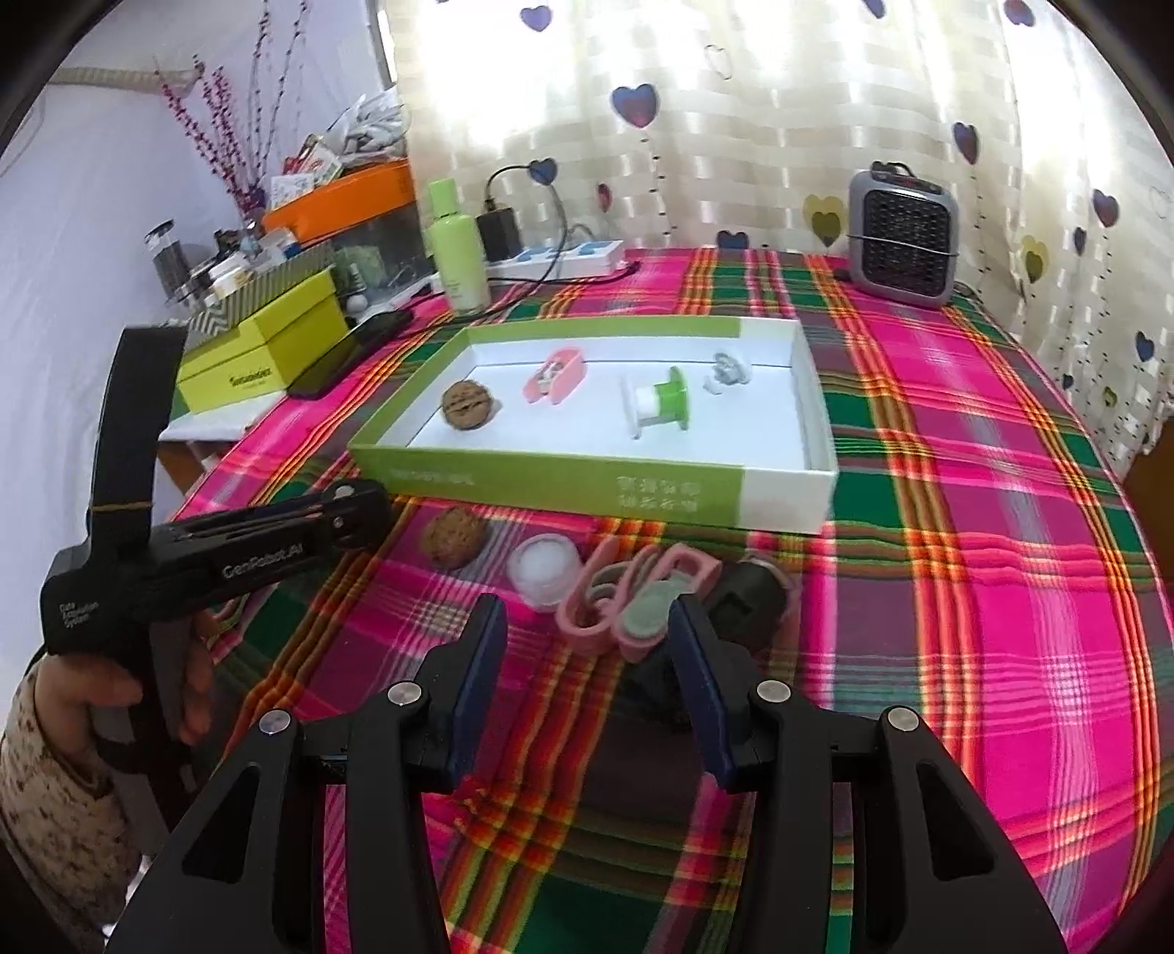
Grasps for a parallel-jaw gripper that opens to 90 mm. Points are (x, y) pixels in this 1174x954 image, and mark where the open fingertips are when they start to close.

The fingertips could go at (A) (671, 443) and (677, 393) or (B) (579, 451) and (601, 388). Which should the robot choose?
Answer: A

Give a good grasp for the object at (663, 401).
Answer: [[599, 412], [717, 419]]

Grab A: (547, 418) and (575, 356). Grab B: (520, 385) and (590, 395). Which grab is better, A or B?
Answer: B

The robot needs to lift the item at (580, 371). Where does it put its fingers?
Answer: [[519, 382], [596, 395]]

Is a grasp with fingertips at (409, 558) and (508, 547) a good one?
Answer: Yes

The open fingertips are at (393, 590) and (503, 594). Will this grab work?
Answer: No

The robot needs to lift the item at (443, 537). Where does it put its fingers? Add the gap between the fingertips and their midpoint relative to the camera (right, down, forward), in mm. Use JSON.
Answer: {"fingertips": [[409, 556], [511, 545]], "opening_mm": 51, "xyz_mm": [-57, 26, 198]}

